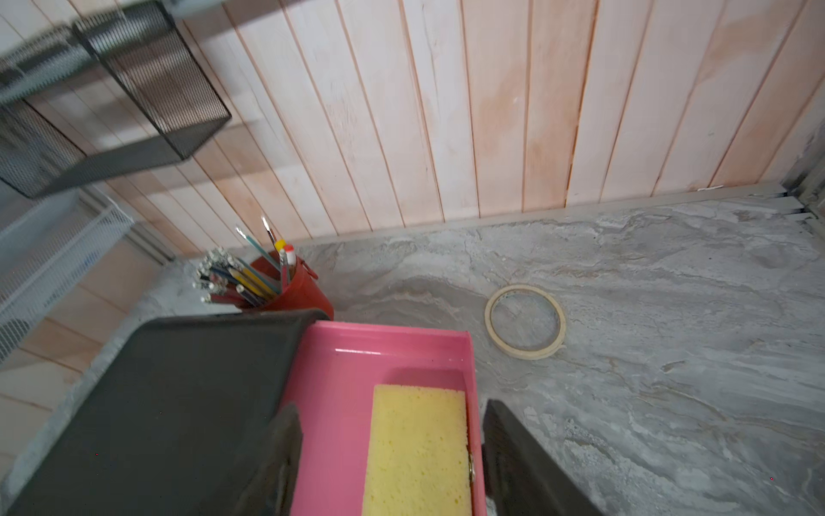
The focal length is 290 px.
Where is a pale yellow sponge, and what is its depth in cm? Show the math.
Position in the image: (417, 482)
Endpoints: (368, 450), (467, 450)
Size in pixels = 467 − 368 = 99 px
Real size ≈ 6.8 cm
Distance = focal length × real size / size in pixels = 290 × 6.8 / 99 = 19.9 cm
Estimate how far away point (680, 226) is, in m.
0.388
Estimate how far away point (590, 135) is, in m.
0.396
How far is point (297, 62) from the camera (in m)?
0.402
